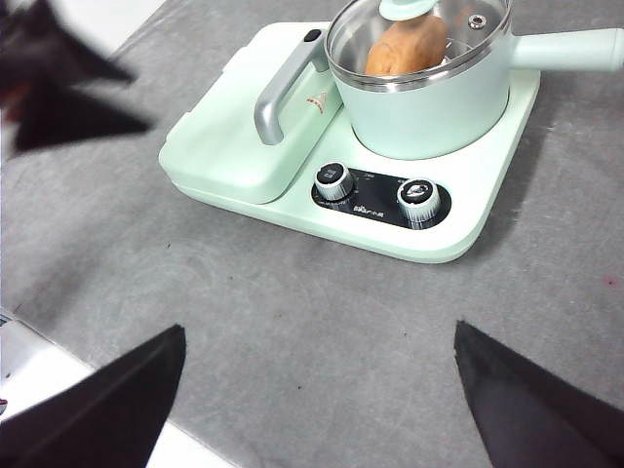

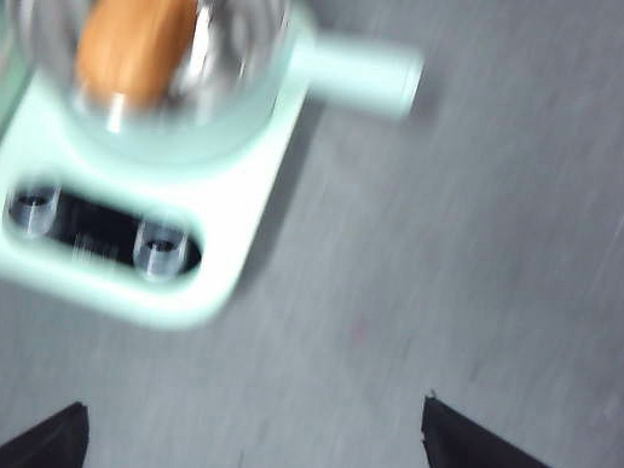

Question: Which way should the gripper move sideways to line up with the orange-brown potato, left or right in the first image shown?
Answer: right

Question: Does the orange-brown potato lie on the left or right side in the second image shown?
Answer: left

